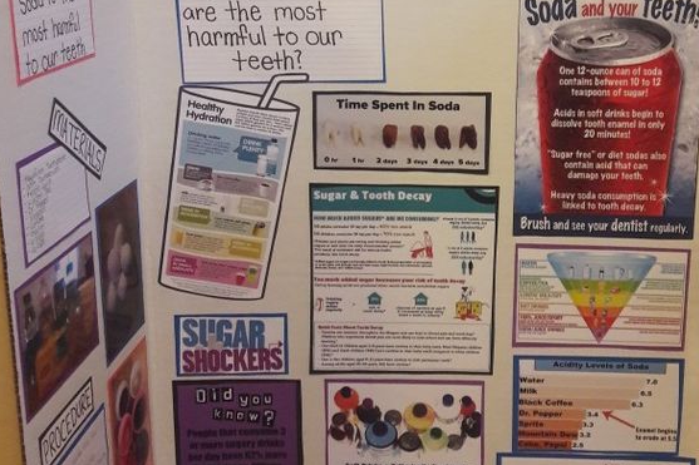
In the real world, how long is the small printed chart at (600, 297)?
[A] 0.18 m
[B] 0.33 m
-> A
